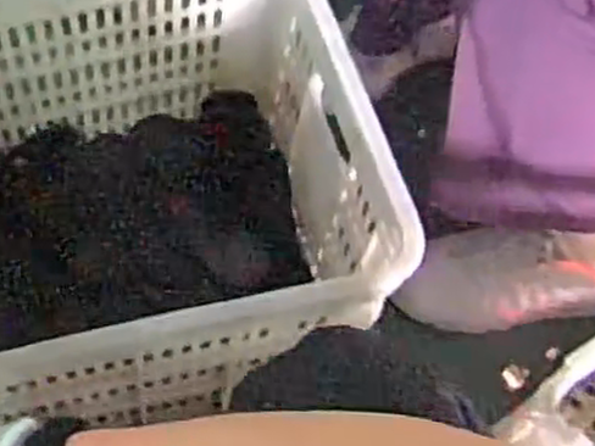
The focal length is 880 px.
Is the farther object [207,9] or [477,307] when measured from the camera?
[477,307]

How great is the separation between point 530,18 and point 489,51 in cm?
4.2

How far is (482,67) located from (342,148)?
0.13 metres

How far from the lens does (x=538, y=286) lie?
947mm

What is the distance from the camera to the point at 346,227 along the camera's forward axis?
0.82m

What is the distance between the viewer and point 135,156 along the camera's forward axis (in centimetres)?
99.5

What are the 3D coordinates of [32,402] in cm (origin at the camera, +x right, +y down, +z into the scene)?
(-21.4, 14.6, 68.6)

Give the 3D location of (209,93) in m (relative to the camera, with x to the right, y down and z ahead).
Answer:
(-0.099, -0.142, 0.983)

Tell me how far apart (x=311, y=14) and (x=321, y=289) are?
0.24 meters

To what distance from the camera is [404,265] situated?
0.70 meters

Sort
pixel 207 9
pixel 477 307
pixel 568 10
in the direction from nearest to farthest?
1. pixel 568 10
2. pixel 207 9
3. pixel 477 307

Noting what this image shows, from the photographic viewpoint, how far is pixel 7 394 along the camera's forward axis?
2.235 feet

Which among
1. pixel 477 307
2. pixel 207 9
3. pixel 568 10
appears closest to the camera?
pixel 568 10

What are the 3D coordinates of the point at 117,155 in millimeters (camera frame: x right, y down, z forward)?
(-202, -77, 988)

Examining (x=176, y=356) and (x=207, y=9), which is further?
(x=207, y=9)

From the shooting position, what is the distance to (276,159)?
990 millimetres

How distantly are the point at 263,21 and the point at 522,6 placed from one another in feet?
0.99

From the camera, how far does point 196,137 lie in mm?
1000

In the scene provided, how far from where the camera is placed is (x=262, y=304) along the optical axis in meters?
0.73

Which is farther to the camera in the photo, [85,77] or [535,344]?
[535,344]

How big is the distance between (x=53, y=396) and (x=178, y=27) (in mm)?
392

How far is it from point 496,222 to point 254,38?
297 mm

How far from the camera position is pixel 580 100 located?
73.7cm
